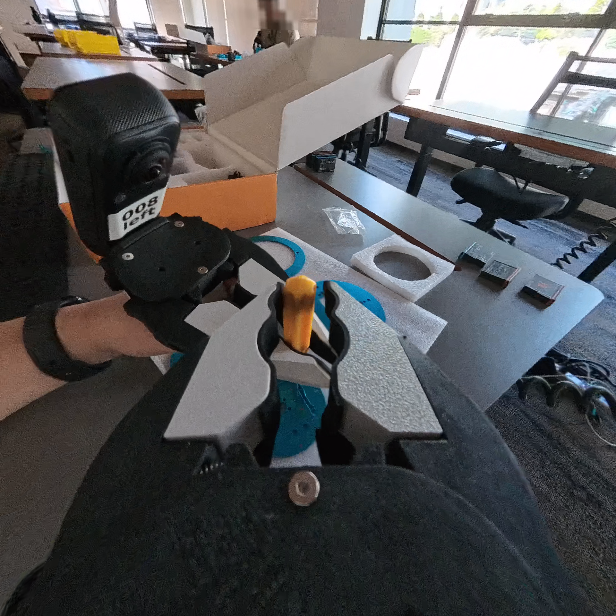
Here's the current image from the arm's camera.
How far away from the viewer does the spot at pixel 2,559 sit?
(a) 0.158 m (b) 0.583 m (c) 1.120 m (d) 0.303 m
(a)

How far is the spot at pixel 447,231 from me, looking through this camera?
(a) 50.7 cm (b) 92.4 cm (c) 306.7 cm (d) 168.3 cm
(a)

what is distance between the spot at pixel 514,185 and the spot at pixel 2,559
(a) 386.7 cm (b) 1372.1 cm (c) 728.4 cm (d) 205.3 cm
(d)

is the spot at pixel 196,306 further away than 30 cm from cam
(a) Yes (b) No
(b)

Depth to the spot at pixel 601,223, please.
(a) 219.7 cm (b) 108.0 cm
(a)

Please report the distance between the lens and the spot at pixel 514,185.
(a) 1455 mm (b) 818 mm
(a)

